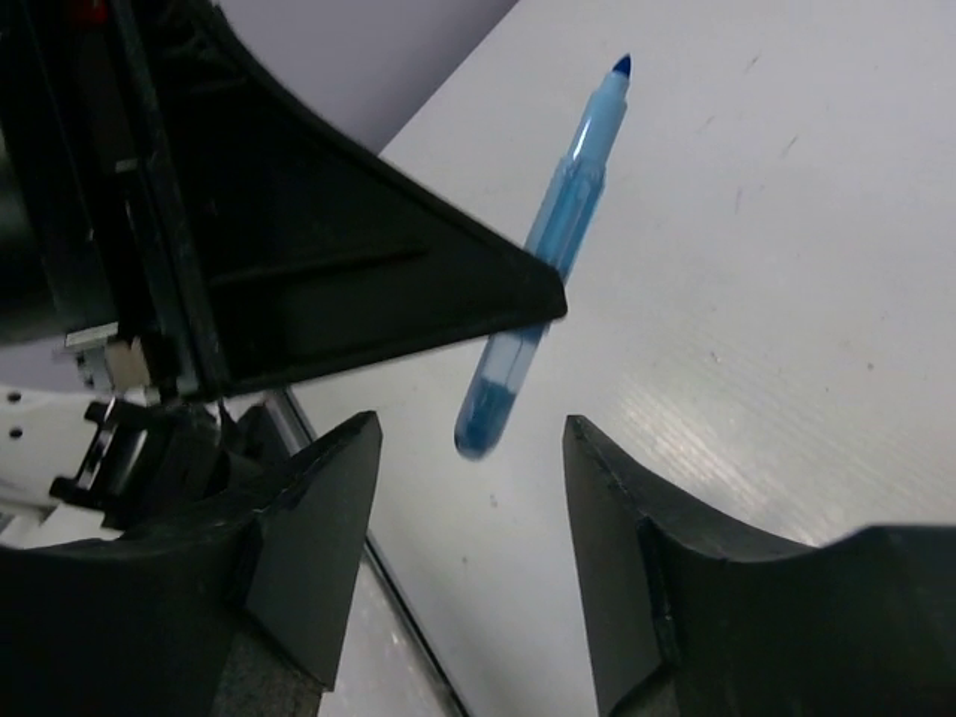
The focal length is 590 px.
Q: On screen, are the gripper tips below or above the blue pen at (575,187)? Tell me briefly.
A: The gripper tips appear below the blue pen at (575,187) in the image.
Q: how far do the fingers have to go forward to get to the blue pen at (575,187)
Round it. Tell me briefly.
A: Estimated 5 cm.
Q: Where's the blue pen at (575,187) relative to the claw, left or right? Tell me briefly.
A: Right for the blue pen at (575,187).
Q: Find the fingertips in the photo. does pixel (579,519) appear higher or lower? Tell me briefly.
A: Pixel (579,519) is lower in the photo.
